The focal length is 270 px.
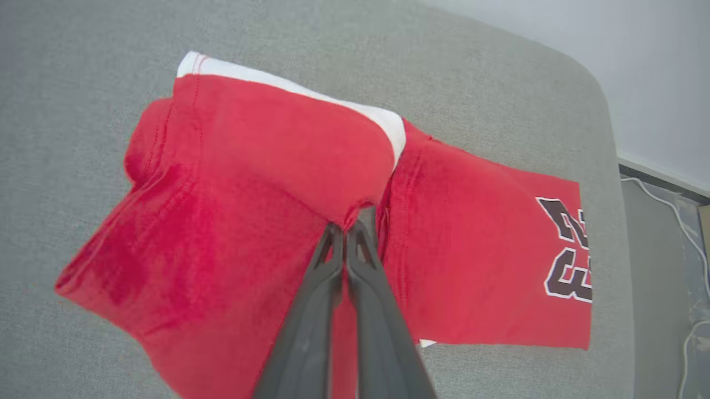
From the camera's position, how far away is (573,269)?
0.720ft

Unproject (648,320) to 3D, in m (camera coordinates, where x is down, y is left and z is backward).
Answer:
(0.295, -0.718, -0.624)

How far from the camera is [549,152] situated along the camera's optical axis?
0.929ft

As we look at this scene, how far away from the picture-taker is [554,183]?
0.25 metres

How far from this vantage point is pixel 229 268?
160 millimetres

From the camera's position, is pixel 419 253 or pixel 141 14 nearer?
pixel 419 253

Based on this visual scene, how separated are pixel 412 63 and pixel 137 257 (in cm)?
28.0

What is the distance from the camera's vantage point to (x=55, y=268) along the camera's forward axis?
0.579 feet

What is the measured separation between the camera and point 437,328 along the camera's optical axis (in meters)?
0.19

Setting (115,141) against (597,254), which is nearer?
(115,141)

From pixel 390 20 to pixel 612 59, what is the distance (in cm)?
44.2

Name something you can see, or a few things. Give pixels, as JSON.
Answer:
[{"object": "garment", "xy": [249, 182]}, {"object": "grey floor", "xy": [660, 288]}]

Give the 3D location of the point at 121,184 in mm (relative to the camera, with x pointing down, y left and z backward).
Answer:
(-11, 166, -191)

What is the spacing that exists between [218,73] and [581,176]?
0.35 meters

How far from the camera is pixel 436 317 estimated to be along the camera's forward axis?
0.623ft

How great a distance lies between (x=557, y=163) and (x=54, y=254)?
17.29 inches

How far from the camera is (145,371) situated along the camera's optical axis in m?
0.18

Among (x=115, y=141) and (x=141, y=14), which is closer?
(x=115, y=141)
